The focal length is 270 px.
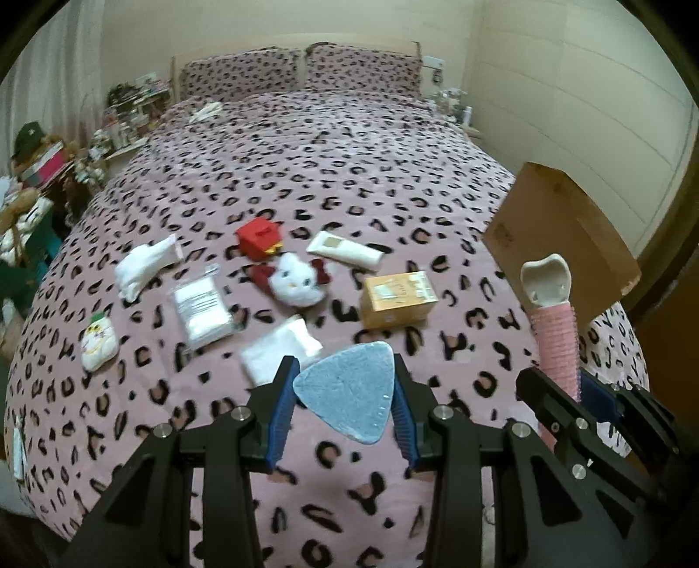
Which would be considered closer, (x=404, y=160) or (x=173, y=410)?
(x=173, y=410)

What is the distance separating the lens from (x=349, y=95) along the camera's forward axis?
1.187 meters

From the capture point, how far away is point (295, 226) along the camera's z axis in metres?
0.433

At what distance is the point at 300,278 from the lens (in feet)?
0.995

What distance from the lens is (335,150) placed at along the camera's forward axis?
643mm

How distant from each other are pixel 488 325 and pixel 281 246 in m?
0.317

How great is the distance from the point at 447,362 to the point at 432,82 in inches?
79.62

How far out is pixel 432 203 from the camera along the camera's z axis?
1.608ft

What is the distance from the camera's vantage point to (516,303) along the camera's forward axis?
354 mm

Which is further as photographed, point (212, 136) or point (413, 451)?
point (212, 136)

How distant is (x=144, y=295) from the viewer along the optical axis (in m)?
0.331

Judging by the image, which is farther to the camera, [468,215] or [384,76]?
[384,76]

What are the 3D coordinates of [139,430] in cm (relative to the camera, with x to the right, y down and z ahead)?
(-24.5, 16.8, 22.1)

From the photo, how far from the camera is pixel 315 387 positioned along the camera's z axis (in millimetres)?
100

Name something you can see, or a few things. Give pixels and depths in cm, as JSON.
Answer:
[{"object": "white cat plush", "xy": [297, 282], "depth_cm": 30.2}, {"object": "yellow carton", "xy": [398, 299], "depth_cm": 29.7}, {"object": "bedspread", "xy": [350, 184], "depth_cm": 52.4}, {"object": "red box", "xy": [260, 238], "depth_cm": 36.5}, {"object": "blue triangular powder puff", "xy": [345, 389], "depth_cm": 9.7}, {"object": "white tube", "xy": [345, 254], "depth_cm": 37.0}]

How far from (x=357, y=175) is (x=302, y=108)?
71.4cm

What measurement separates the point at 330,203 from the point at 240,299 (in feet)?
0.812

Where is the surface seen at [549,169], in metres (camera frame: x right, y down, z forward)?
(0.337, -0.198, 0.304)
